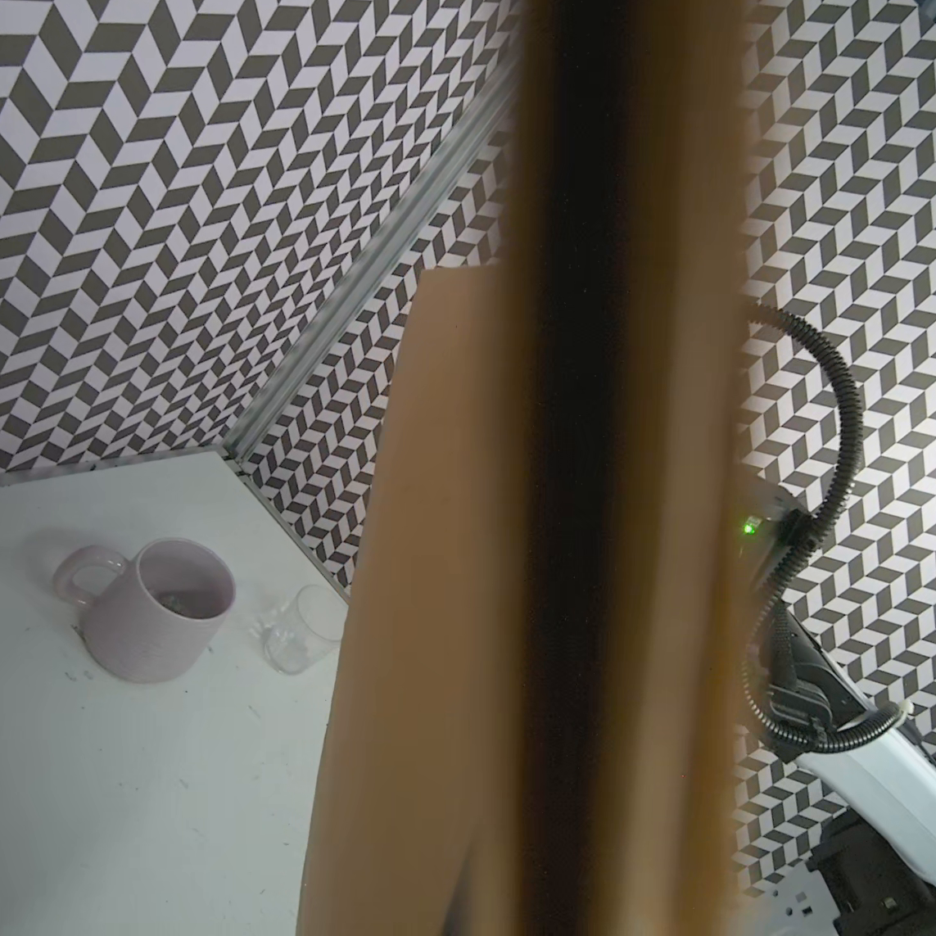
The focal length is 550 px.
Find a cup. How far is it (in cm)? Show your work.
Position in the image: (157, 613)
Opposite edges: (140, 551), (153, 682)
Span in pixels = √((153 - 140)² + (682 - 551)²) = 132 px
Real span ≈ 11.3 cm
Distance = focal length × real span / span in pixels = 550 × 11.3 / 132 = 47.1 cm
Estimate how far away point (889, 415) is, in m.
0.635
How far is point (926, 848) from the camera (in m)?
0.342
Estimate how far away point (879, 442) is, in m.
0.642
